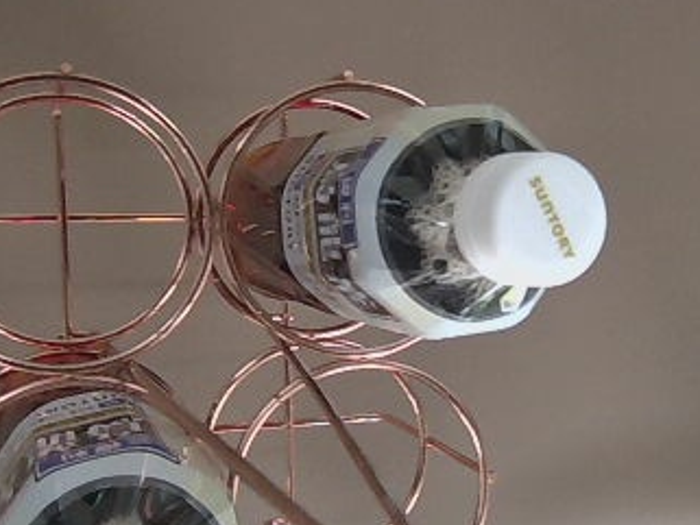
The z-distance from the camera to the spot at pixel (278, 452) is 20.6 in.
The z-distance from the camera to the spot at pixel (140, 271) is 19.7 in.
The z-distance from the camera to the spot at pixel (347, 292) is 11.2 in.
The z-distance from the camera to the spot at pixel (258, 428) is 19.8 in.
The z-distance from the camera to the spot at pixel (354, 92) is 20.5 in.
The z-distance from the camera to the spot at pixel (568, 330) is 22.1 in.
